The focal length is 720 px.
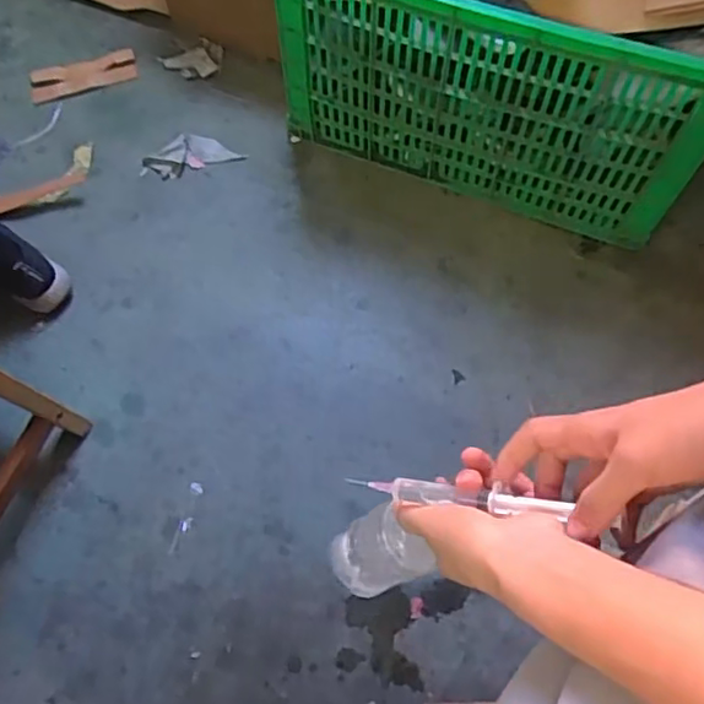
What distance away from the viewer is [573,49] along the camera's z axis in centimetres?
90.9

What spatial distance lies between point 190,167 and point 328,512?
652 millimetres

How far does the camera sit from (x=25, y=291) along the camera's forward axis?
1.134m

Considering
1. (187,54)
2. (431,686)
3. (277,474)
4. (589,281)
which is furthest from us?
(187,54)

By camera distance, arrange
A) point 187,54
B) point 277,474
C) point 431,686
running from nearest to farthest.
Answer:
point 431,686 → point 277,474 → point 187,54

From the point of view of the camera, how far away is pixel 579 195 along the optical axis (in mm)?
1162

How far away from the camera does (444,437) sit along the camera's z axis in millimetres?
1091

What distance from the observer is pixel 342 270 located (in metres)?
1.212

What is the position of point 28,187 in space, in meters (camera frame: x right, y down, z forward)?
(-0.559, -0.286, 1.254)

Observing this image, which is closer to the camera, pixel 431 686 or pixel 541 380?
pixel 431 686

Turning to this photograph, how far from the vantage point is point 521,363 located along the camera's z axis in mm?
1146

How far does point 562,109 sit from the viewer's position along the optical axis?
3.316 ft

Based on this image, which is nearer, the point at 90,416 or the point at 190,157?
the point at 90,416

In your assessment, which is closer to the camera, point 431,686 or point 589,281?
point 431,686

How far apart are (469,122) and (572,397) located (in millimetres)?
454

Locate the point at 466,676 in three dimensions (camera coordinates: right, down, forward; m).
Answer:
(0.154, 0.437, 0.975)

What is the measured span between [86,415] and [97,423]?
0.067ft

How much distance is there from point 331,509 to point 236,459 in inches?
6.38

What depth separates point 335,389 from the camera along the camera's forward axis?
3.676 feet

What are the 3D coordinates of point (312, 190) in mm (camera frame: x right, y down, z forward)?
(-71, -286, 1284)

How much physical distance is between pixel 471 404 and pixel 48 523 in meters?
0.640

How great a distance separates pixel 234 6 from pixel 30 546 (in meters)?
0.943

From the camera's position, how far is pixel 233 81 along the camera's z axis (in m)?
1.349
